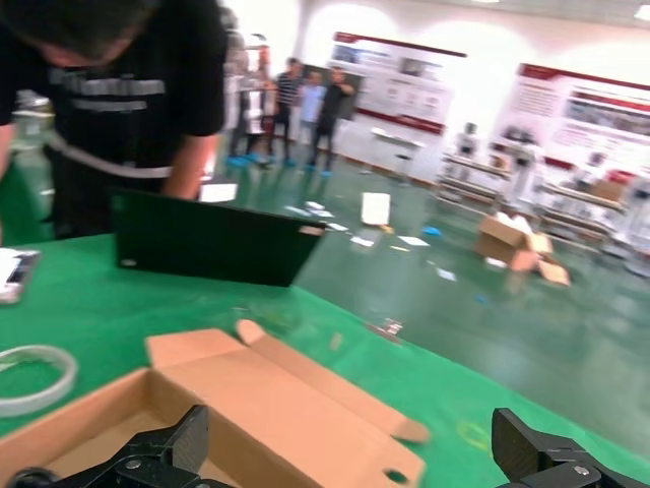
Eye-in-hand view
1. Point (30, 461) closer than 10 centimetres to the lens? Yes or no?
no
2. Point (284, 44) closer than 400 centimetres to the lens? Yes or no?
no
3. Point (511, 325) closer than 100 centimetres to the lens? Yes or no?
no
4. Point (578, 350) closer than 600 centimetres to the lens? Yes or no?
yes
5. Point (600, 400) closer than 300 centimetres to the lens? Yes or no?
yes
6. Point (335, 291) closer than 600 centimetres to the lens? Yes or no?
yes
